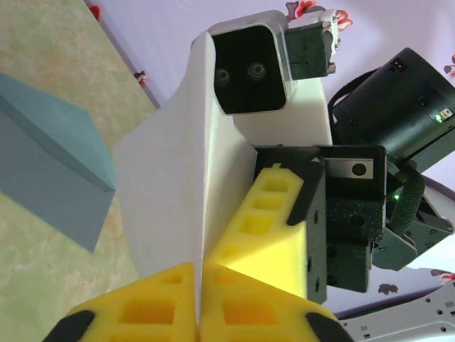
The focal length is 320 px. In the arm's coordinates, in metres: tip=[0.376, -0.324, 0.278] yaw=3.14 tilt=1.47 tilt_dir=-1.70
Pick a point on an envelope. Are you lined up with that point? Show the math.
Envelope: pixel (30, 153)
Where the gripper would land if lowered straight down: below the picture
Gap right in the picture ~ -0.008 m
Gap up in the picture ~ 0.244 m
Picture right, in the arm's axes = (cos(yaw), sin(yaw)) = (cos(3.14), sin(3.14)) = (-1.000, 0.002)
Picture up, in the arm's axes = (-sin(yaw), cos(yaw)) = (-0.002, -1.000)
Move = gap right * picture right + gap up * picture up = -0.008 * (-1.000, 0.002) + 0.244 * (-0.002, -1.000) = (0.008, -0.244) m
Target = tip + move = (0.376, -0.324) + (0.008, -0.244) = (0.384, -0.568) m
Length of the move = sqrt(0.008**2 + (-0.244)**2) = 0.244 m
Lined up (within 0.02 m)? 0.244 >= 0.02, so no
